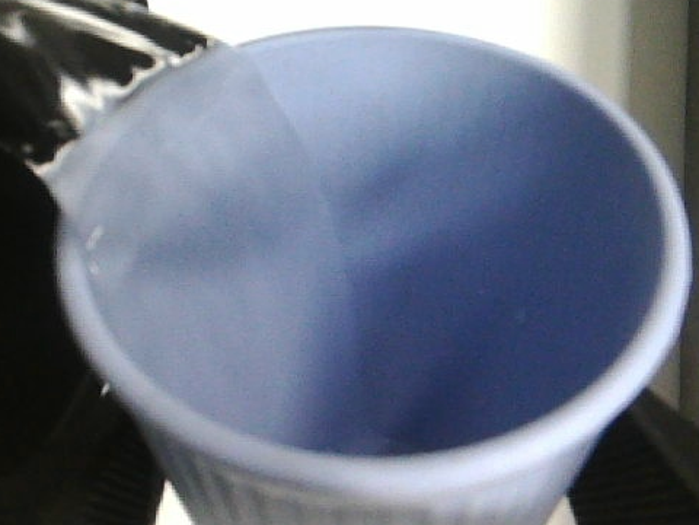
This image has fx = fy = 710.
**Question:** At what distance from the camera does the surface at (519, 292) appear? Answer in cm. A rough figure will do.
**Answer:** Approx. 14 cm

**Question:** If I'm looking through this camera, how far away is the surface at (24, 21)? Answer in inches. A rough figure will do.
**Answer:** Approx. 4 in

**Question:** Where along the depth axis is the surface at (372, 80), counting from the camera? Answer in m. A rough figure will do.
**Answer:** Approx. 0.13 m

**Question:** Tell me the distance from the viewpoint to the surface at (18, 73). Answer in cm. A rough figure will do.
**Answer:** Approx. 11 cm

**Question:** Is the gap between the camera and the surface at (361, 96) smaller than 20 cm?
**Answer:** Yes

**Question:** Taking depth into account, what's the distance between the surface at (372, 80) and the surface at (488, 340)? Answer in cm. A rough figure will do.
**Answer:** Approx. 6 cm

